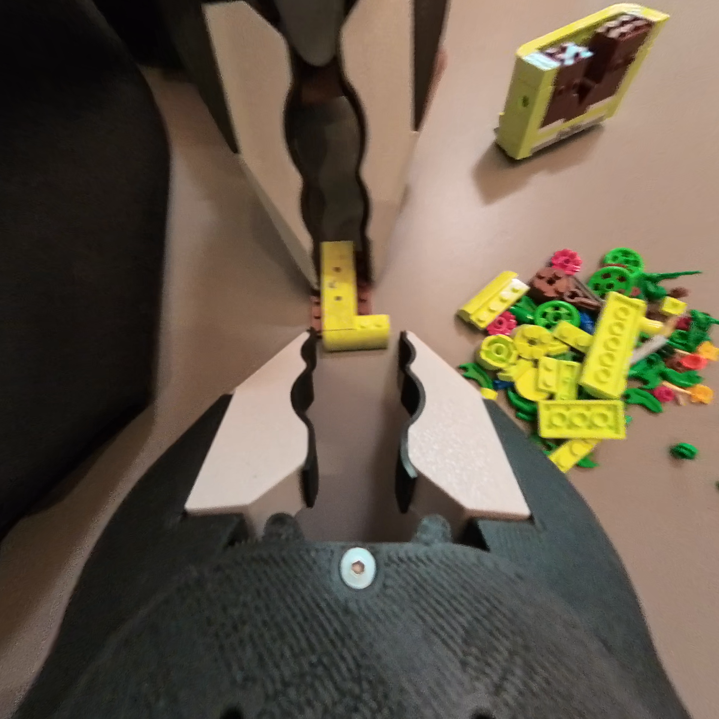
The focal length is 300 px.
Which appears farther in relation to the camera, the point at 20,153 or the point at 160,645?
the point at 20,153

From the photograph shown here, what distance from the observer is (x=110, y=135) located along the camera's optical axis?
0.515 ft

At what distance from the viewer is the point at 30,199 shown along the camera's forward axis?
12.3cm

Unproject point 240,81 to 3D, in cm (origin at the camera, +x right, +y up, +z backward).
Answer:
(-4.3, 10.1, -10.9)

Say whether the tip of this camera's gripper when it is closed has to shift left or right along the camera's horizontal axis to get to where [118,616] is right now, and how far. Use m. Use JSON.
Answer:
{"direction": "left", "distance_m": 0.038}

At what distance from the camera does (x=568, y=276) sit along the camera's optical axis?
15.5 centimetres

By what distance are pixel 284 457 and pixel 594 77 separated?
0.764 ft

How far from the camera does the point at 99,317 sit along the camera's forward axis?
13.4cm

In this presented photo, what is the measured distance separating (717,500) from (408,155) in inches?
7.83

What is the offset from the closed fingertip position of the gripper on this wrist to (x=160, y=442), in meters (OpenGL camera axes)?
(-0.099, -0.056, 0.002)

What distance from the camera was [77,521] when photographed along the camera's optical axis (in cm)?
14.3

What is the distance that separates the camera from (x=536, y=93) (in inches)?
5.69

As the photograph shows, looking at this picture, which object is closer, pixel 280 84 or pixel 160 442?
pixel 280 84

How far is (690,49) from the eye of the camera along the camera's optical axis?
0.622 feet

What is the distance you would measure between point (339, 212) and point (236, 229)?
0.062 metres

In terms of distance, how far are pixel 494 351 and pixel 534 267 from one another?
0.056 meters

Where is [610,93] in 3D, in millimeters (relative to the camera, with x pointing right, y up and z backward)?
(134, 142, -161)

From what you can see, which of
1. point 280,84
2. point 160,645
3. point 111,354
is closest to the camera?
point 160,645

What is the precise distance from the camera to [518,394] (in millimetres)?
141

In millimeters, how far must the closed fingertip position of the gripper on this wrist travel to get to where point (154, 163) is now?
157

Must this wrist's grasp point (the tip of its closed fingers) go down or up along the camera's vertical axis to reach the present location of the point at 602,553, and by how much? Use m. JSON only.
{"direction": "down", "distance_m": 0.050}

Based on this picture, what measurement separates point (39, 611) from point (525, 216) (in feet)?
1.007

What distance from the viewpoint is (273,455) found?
0.240 ft

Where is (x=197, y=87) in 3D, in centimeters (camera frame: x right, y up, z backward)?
(-5.9, 9.9, -10.9)

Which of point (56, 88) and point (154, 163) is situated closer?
point (56, 88)

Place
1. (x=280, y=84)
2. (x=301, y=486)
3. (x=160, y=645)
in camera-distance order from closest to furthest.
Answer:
1. (x=160, y=645)
2. (x=301, y=486)
3. (x=280, y=84)

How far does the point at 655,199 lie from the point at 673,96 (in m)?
0.076
